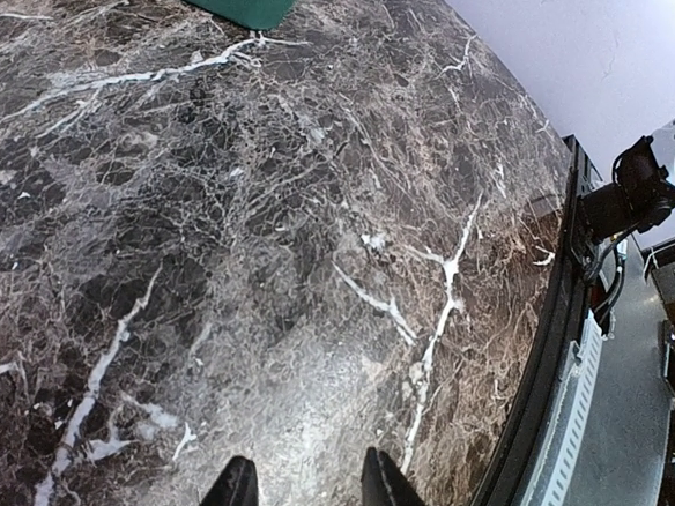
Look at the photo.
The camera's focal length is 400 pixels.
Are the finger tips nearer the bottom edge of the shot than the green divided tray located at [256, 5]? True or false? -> true
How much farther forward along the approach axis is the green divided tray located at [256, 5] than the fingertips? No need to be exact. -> 0.23 metres
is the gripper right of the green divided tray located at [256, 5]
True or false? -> true
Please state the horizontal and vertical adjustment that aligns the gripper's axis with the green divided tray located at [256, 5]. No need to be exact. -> 0.03 metres left / 0.15 metres up
